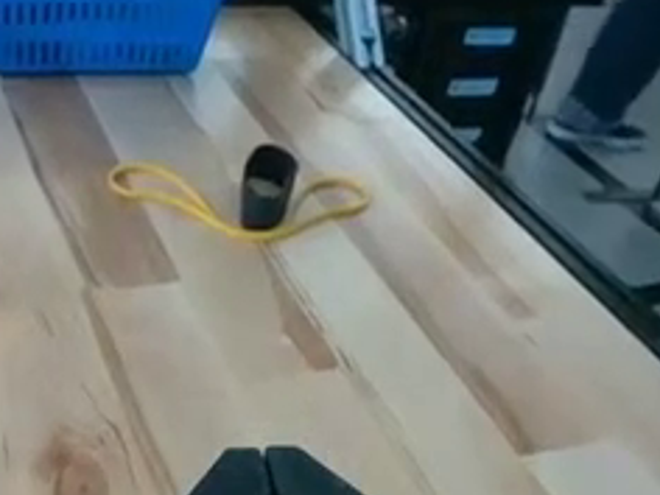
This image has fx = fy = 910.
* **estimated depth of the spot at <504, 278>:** 42.4 cm
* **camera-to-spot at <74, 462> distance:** 28.1 cm
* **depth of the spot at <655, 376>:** 38.5 cm
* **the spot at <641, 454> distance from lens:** 34.4 cm
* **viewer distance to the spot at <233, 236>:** 41.0 cm
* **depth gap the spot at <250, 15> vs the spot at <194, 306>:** 28.1 cm
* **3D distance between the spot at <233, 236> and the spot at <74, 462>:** 15.3 cm
